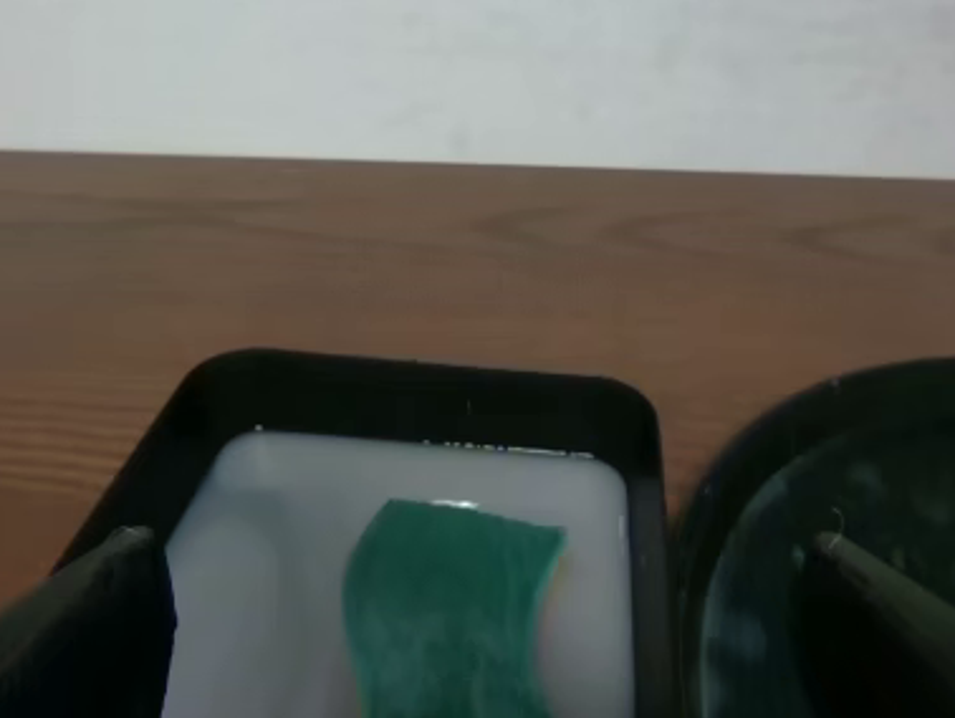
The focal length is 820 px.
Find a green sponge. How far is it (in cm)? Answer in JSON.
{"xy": [453, 565], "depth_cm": 25.6}
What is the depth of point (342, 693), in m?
0.251
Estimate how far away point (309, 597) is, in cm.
28.0
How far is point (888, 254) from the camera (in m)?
0.500
